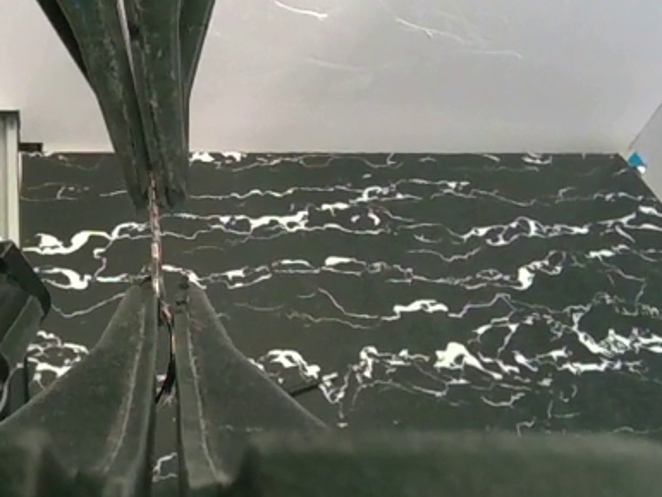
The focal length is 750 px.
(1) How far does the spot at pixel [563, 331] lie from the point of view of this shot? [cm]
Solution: 73.3 cm
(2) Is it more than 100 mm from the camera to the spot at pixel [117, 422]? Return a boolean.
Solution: False
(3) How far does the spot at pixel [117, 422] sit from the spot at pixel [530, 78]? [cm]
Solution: 84.6 cm
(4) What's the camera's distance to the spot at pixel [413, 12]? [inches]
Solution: 29.6 in
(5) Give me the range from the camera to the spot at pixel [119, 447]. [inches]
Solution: 2.7 in
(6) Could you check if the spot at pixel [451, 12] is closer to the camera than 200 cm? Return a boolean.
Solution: True
